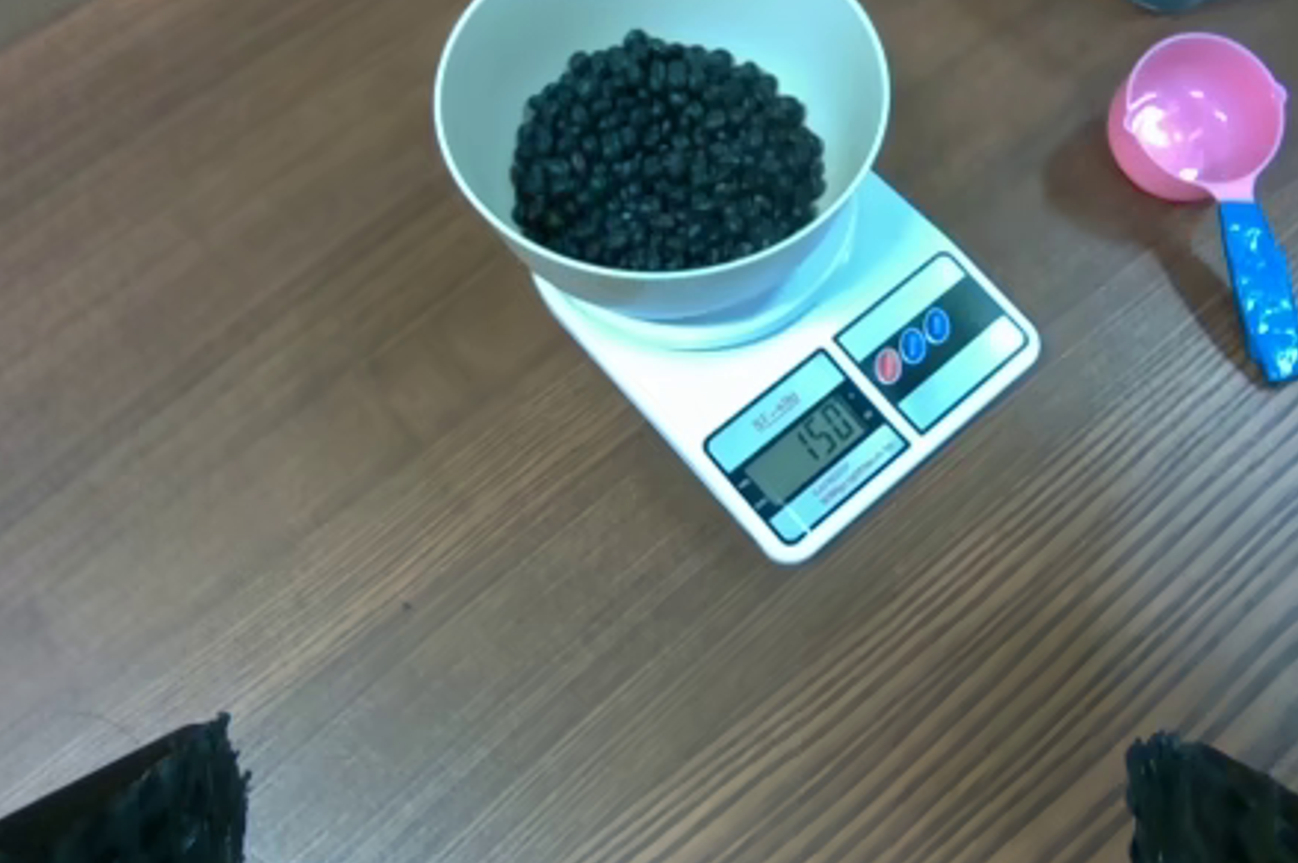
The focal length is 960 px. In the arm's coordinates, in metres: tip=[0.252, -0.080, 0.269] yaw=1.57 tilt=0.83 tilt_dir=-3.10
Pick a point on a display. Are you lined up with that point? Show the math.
Display: pixel (829, 430)
Where the gripper would land if lowered vertically: (738, 804)
Error right in the picture: about 0.038 m
Error up in the picture: about 0.143 m
Picture right, in the arm's axes = (cos(yaw), sin(yaw)) = (cos(1.57), sin(1.57)) = (0.001, 1.000)
Picture up, in the arm's axes = (-sin(yaw), cos(yaw)) = (-1.000, 0.001)
Move = error right * picture right + error up * picture up = 0.038 * (0.001, 1.000) + 0.143 * (-1.000, 0.001) = (-0.143, 0.038) m
Goal = tip + move = (0.252, -0.080) + (-0.143, 0.038) = (0.109, -0.042) m
Length of the move = sqrt((-0.143)^2 + 0.038^2) = 0.148 m
Lined up (within 0.02 m)? 0.148 >= 0.02, so no
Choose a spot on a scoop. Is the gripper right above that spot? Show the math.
Scoop: pixel (1195, 119)
Where the gripper would land if lowered vertically: (738, 804)
Error right in the picture: about 0.209 m
Error up in the picture: about 0.290 m
Picture right, in the arm's axes = (cos(yaw), sin(yaw)) = (cos(1.57), sin(1.57)) = (0.001, 1.000)
Picture up, in the arm's axes = (-sin(yaw), cos(yaw)) = (-1.000, 0.001)
Move = error right * picture right + error up * picture up = 0.209 * (0.001, 1.000) + 0.290 * (-1.000, 0.001) = (-0.290, 0.209) m
Goal = tip + move = (0.252, -0.080) + (-0.290, 0.209) = (-0.038, 0.129) m
Length of the move = sqrt((-0.290)^2 + 0.209^2) = 0.357 m
Lined up (within 0.02 m)? 0.357 >= 0.02, so no
